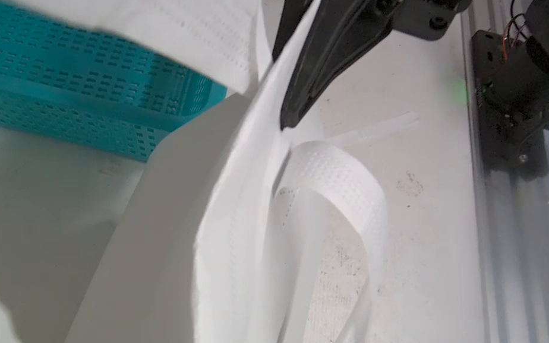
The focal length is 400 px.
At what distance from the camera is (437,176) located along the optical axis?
0.48 meters

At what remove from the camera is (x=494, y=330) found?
15.96 inches

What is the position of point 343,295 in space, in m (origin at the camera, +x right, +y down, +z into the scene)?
(0.062, 0.110, 0.380)

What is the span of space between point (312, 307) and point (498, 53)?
41.9 cm

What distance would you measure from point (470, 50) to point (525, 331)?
1.134 feet

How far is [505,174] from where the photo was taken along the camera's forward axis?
1.665 feet

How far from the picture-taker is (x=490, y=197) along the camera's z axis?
487mm

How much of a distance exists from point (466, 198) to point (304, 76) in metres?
0.38

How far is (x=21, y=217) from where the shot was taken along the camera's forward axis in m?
0.33

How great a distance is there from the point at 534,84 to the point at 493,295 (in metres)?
0.23

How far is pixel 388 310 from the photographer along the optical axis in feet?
1.26

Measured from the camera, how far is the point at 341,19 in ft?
0.49

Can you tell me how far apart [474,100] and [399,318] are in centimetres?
29.6

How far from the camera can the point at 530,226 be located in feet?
1.57

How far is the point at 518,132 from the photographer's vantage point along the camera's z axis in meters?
0.53

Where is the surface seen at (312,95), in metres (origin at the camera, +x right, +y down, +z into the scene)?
(0.012, -0.025, 0.159)

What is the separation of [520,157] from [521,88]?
0.236 ft

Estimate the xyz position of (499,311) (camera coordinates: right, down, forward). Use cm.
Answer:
(21.3, 13.0, 41.7)
